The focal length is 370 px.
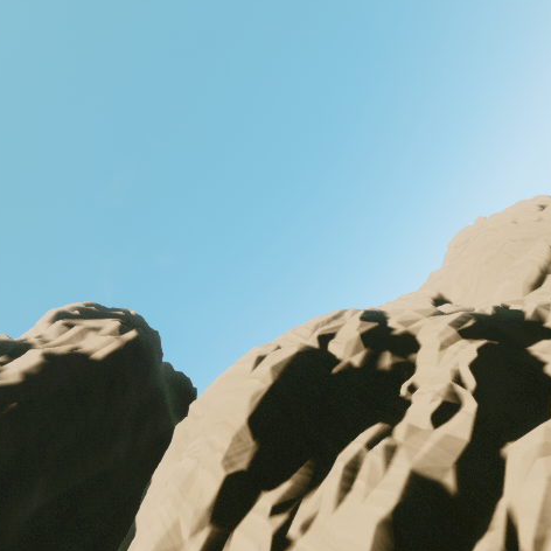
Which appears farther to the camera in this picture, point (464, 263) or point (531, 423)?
point (464, 263)

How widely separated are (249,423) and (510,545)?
7.53 metres

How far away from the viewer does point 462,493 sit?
35.5ft

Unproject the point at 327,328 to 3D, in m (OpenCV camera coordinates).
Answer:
(2.51, 2.58, 18.61)

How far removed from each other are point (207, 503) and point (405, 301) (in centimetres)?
3132

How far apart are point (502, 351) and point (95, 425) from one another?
964 inches

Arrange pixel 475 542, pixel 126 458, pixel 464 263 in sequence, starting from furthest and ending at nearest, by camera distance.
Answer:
pixel 464 263 → pixel 126 458 → pixel 475 542

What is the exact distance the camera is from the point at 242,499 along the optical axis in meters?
11.7

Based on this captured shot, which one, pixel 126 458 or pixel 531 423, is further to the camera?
pixel 126 458

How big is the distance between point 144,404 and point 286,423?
20.7 meters

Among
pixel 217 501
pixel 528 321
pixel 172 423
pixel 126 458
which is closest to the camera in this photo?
pixel 217 501

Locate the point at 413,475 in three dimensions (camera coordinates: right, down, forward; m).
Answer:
(3.90, 5.66, 11.10)

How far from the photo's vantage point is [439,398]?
1359cm

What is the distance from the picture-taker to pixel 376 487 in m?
10.9

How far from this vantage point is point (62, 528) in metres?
21.2

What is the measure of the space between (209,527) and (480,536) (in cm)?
717

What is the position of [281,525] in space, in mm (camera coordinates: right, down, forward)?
(150, 6857, 10689)

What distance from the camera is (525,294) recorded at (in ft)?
71.2

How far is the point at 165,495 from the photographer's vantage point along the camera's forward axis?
12.8m

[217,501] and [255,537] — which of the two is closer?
[255,537]

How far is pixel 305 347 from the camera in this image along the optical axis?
17.6m

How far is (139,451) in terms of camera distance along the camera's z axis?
90.3 feet

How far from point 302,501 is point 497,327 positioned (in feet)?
38.7
